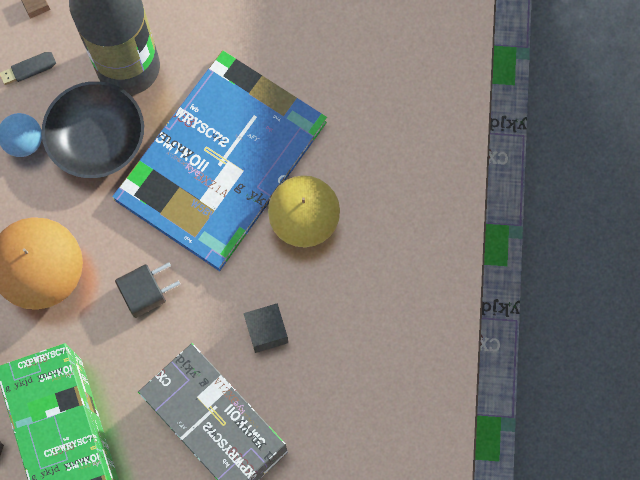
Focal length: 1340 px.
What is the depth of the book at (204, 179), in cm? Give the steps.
Real size ≈ 17.4 cm
Endpoints: (165, 234), (274, 83)
Size in pixels = √((274 - 165)² + (234 - 83)²) = 186 px
Depth = focal length · real size / size in pixels = 1340 · 17.4 / 186 = 125.4 cm
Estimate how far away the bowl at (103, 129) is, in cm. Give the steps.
Real size ≈ 9.1 cm
Endpoints: (42, 129), (143, 129)
Size in pixels = 143 - 42 = 101 px
Depth = focal length · real size / size in pixels = 1340 · 9.1 / 101 = 120.7 cm
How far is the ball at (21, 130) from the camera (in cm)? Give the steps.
Real size ≈ 3.9 cm
Endpoints: (21, 113), (21, 156)
Size in pixels = 156 - 113 = 43 px
Depth = focal length · real size / size in pixels = 1340 · 3.9 / 43 = 121.5 cm
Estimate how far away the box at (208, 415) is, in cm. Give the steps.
Real size ≈ 12.4 cm
Endpoints: (164, 367), (263, 475)
Size in pixels = √((263 - 164)² + (475 - 367)²) = 147 px
Depth = focal length · real size / size in pixels = 1340 · 12.4 / 147 = 113.0 cm
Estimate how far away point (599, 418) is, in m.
1.208
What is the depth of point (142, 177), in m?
1.209
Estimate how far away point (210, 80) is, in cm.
123.3
